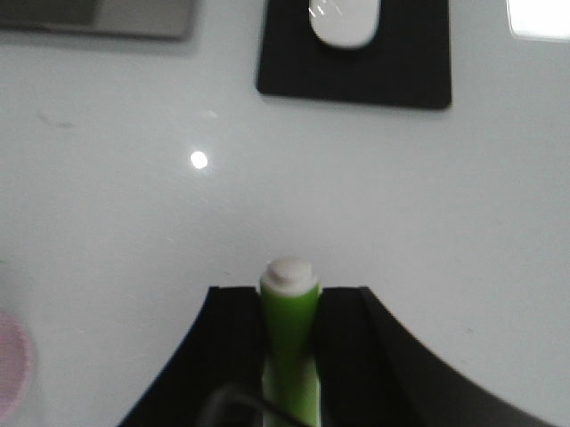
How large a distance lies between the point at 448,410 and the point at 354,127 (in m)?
0.318

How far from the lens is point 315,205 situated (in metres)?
0.343

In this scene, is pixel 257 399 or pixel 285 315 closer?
pixel 257 399

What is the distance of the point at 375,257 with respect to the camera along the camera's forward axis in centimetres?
32.6

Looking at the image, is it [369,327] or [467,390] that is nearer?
[467,390]

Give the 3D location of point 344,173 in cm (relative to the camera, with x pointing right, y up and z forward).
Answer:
(5.0, 2.4, 35.3)

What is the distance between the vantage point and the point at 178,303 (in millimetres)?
315

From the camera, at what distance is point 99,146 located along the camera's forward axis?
36.7 centimetres

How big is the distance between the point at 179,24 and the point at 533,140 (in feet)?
1.057

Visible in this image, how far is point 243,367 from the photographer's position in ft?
0.273

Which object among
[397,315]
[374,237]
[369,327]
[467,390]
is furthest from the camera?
[374,237]

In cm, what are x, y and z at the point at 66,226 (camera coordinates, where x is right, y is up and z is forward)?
(-16.6, -1.8, 34.0)

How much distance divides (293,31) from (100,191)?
0.222m

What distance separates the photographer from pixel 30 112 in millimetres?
380

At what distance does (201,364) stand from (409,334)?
0.139ft

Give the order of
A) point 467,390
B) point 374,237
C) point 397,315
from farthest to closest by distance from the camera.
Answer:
1. point 374,237
2. point 397,315
3. point 467,390

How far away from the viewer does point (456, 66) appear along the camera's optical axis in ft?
1.290

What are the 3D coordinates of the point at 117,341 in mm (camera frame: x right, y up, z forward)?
(-114, -96, 306)

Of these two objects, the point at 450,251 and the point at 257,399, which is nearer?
the point at 257,399

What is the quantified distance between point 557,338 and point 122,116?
37.3cm

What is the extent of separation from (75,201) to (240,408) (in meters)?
0.316

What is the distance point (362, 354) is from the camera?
0.089 metres

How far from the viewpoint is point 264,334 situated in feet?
0.335
